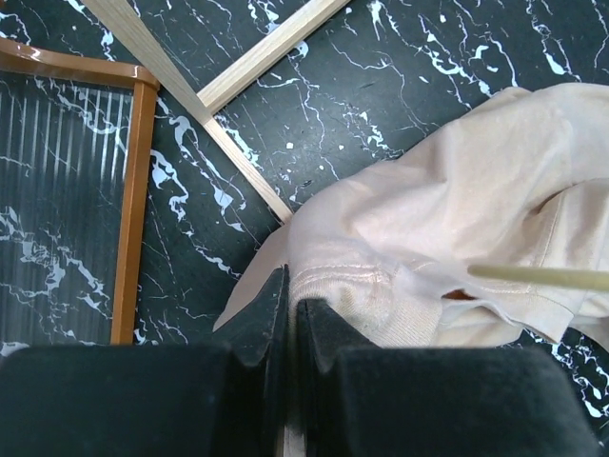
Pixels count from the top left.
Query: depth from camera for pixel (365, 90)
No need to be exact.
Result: 35 centimetres
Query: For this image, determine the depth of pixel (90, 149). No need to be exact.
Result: 34 centimetres
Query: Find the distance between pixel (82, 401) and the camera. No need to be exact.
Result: 3 centimetres
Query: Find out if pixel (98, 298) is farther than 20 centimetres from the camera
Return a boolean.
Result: true
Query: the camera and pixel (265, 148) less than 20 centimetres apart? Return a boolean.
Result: false
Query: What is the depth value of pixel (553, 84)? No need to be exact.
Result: 36 centimetres
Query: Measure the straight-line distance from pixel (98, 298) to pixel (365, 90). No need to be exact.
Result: 32 centimetres
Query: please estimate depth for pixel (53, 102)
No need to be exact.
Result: 33 centimetres
